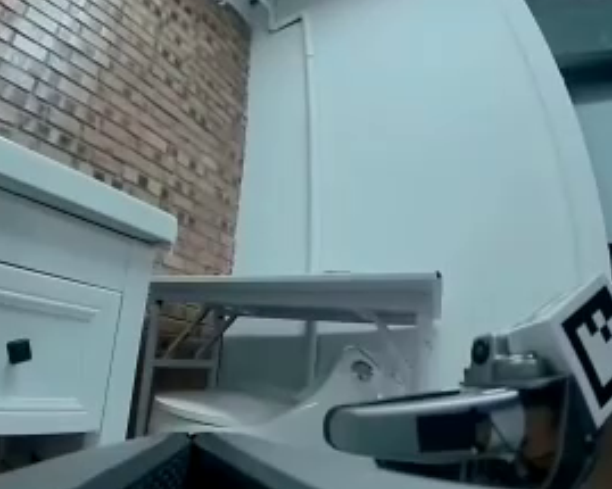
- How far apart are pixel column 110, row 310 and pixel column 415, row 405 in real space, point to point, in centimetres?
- approx 43.4 centimetres
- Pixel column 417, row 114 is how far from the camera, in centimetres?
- Somewhere near 129.7 centimetres.
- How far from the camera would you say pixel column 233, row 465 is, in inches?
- 3.1 inches from the camera.
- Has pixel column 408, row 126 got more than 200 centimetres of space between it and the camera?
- nope
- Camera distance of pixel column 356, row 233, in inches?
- Its depth is about 50.0 inches.
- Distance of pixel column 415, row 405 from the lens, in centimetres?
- Close to 18.1 centimetres.
